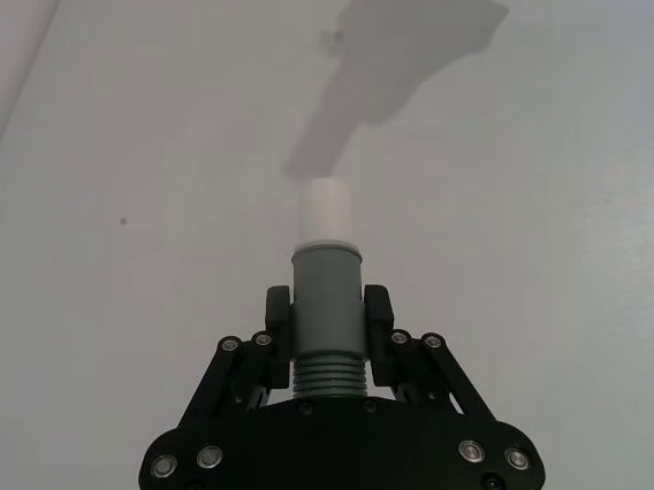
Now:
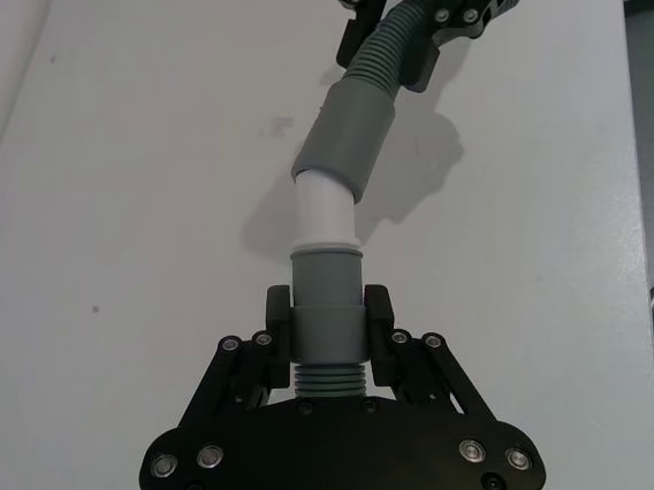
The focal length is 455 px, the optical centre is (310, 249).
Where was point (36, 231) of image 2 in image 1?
[70, 140]
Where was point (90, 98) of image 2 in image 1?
[132, 8]
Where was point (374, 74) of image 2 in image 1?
out of view
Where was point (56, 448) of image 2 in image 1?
[81, 353]
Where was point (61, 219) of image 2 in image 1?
[96, 128]
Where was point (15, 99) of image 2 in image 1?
[54, 9]
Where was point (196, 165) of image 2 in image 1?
[239, 75]
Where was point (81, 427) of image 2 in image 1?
[106, 333]
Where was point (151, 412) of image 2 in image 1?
[179, 321]
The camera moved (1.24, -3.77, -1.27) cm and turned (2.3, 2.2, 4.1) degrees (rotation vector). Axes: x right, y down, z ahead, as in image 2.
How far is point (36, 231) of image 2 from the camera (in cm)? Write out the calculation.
Match in image 1: (70, 140)
Lens distortion: small
With the camera's turn undone = (70, 140) rotated by (-2.3, -2.2, -4.1) degrees = (43, 175)
Shift in y = 175 - 231 = -56 px
Pixels from centre = 175 - 249 = -74 px
Depth = (focal length · move down - pixels from centre · move ahead) / shift = (455 · (-3.77) - (-74) · (-1.27)) / (-56) = (-1715.35 - 93.98) / (-56) = -1809.33 / (-56) = 32.3 cm
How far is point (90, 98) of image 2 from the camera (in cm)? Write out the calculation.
Match in image 1: (132, 8)
Lens distortion: small
With the camera's turn undone = (132, 8) rotated by (-2.3, -2.2, -4.1) degrees = (99, 41)
Shift in y = 41 - 98 = -57 px
Pixels from centre = 41 - 249 = -208 px
Depth = (focal length · move down - pixels from centre · move ahead) / shift = (455 · (-3.77) - (-208) · (-1.27)) / (-57) = (-1715.35 - 264.16) / (-57) = -1979.51 / (-57) = 34.7 cm
